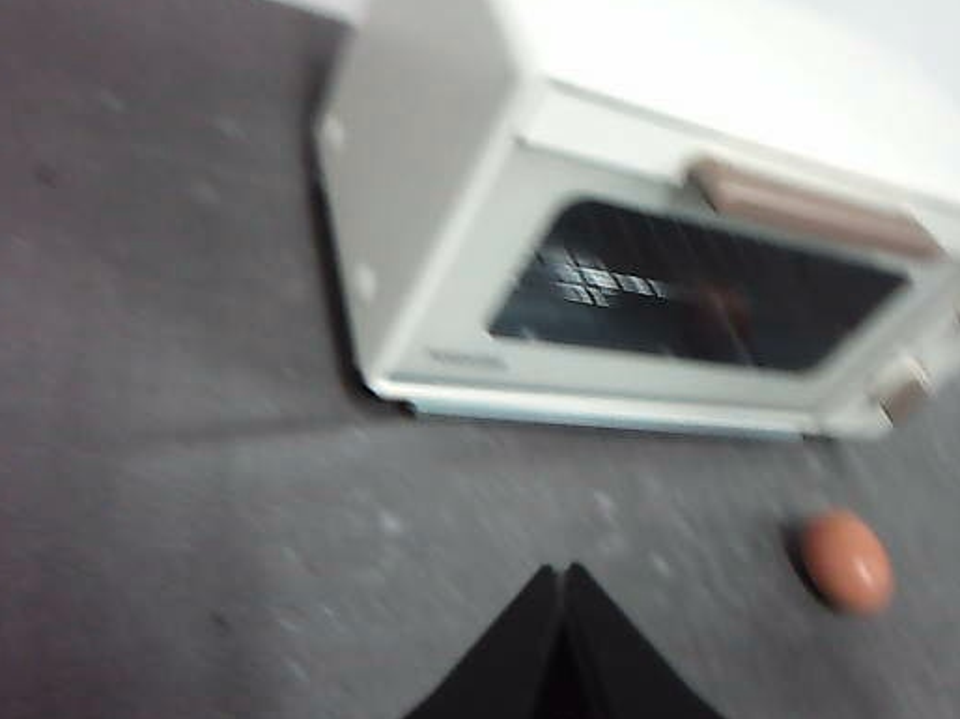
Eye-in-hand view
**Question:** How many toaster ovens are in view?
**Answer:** There is one.

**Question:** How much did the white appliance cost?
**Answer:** Can't tell from the photo.

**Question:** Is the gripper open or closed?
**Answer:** The gripper looks closed, with its fingertips together.

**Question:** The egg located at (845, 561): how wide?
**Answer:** Approx. 4.6 centimetres.

